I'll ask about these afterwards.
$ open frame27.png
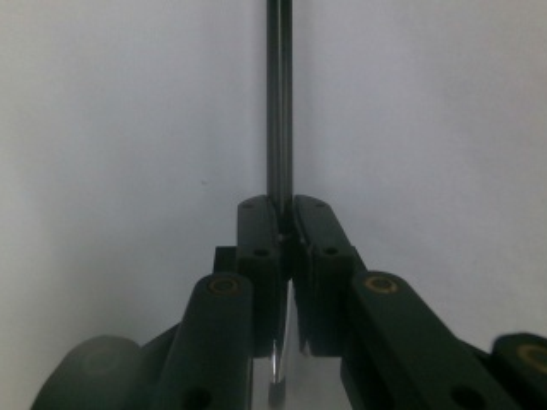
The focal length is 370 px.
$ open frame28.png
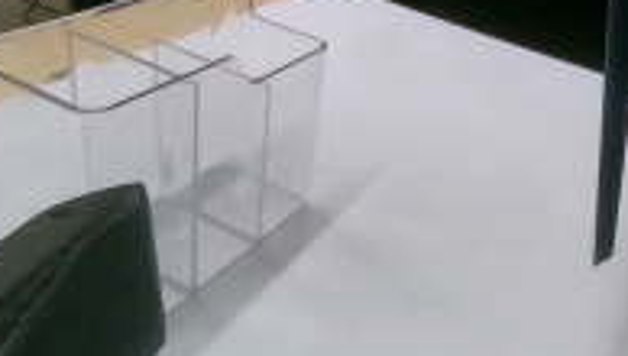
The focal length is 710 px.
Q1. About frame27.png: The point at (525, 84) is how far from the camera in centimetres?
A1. 11.9 centimetres.

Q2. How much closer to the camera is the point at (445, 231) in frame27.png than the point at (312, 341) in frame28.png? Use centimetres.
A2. 16.0 centimetres.

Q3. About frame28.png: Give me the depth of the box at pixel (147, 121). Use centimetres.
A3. 22.8 centimetres.

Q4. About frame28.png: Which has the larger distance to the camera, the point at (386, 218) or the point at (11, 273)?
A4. The point at (386, 218).

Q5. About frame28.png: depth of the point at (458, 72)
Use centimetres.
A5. 50.6 centimetres.

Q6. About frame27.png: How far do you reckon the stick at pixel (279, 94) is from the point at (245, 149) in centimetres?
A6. 2.6 centimetres.

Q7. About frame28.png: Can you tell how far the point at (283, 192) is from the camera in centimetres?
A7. 32.3 centimetres.

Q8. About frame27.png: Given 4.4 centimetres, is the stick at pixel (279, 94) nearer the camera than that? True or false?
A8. False.

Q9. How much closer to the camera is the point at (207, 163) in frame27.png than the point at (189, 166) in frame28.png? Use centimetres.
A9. 13.5 centimetres.

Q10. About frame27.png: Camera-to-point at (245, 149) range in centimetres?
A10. 12.0 centimetres.

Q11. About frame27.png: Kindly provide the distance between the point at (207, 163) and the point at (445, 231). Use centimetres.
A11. 7.8 centimetres.

